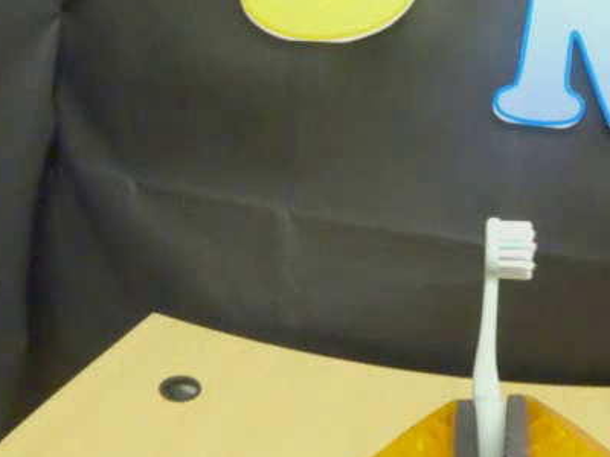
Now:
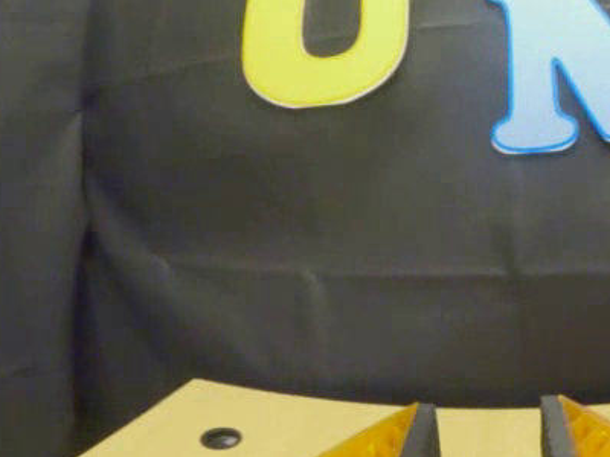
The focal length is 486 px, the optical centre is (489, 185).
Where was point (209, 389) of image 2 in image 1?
[169, 327]
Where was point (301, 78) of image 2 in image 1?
[300, 9]
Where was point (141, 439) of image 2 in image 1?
[102, 386]
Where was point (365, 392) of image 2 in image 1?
[327, 342]
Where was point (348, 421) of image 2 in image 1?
[306, 376]
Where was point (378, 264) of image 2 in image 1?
[354, 218]
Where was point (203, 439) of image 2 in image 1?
[162, 388]
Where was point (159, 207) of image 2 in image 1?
[132, 133]
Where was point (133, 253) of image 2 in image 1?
[101, 177]
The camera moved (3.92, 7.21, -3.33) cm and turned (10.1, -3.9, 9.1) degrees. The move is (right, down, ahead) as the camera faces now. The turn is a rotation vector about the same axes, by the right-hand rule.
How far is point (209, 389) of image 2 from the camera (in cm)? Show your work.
In image 1: (169, 327)
Lens distortion: too large to triangulate
Depth by eye ≈ 66.6 cm
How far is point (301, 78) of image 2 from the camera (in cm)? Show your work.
In image 1: (300, 9)
Lens distortion: too large to triangulate
Depth by eye ≈ 76.6 cm
